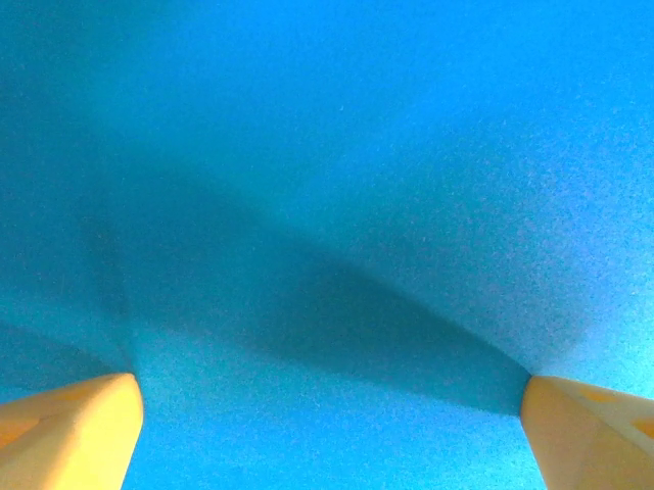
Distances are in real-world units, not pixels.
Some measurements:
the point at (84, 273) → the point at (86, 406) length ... 2.7 cm
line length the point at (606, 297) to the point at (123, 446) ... 10.7 cm
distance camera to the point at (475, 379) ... 9.1 cm
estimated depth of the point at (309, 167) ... 7.5 cm
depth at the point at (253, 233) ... 8.0 cm
